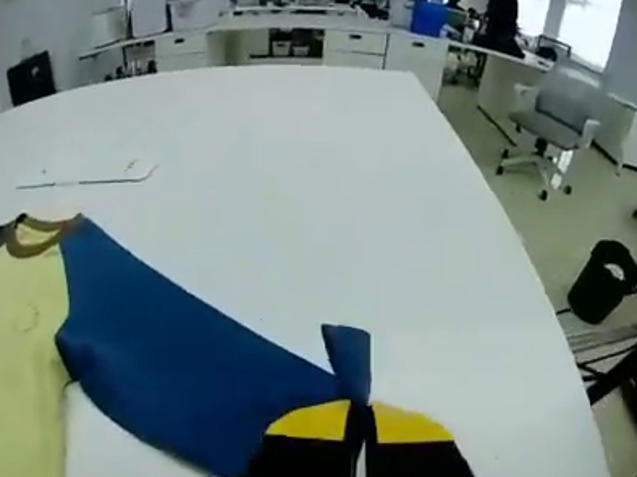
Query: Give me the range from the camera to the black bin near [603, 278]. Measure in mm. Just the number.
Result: 1004
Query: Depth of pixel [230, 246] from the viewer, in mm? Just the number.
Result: 313
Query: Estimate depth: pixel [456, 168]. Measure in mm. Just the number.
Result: 438
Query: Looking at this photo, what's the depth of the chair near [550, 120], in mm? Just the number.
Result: 1826
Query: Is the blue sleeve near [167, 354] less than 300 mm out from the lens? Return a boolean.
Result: true
